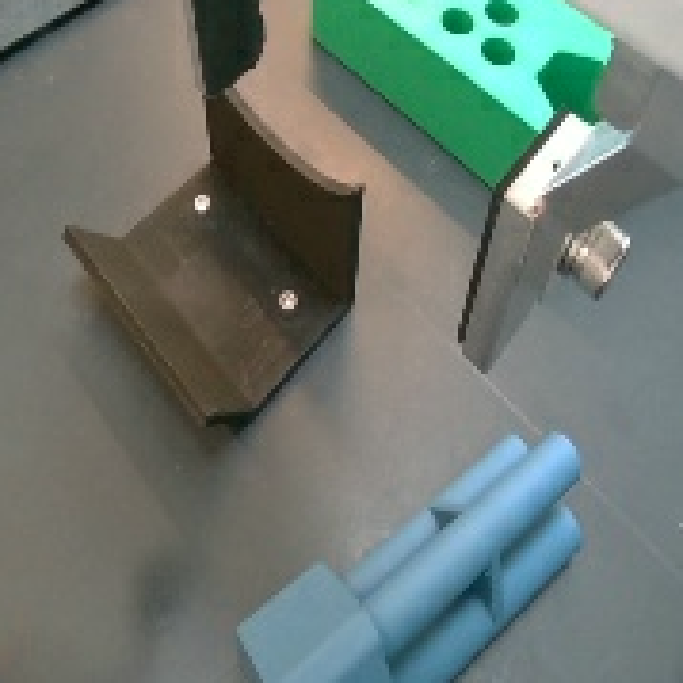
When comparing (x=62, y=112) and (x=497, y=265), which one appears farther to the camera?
(x=62, y=112)

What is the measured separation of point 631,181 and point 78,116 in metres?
0.388

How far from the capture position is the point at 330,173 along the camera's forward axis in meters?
0.385

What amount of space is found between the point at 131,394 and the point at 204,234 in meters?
0.083

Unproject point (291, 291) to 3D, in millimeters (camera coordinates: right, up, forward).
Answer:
(-28, 21, 336)

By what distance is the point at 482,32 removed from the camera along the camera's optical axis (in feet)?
1.223

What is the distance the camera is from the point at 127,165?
0.378 meters

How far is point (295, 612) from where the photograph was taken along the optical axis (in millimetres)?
232

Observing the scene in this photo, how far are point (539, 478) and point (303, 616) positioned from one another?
0.108 meters

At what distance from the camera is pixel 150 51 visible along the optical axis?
1.393 ft

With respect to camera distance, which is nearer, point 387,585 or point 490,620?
point 387,585

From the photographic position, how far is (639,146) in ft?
0.296

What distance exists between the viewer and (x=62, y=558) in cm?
27.7

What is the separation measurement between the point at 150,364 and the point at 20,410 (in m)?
0.068

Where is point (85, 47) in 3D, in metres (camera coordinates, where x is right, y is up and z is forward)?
(-0.190, 0.163, 0.423)

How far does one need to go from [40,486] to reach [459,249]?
0.252 m

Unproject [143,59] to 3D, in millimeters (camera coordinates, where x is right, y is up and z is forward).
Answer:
(-145, 155, 421)

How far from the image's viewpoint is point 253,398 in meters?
0.309

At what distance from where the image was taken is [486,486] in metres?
0.285

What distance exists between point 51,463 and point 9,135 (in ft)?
0.625

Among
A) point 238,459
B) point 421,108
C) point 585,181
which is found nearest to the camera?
point 585,181

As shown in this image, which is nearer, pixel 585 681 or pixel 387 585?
pixel 387 585

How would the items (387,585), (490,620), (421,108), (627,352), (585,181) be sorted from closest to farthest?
(585,181)
(387,585)
(490,620)
(627,352)
(421,108)
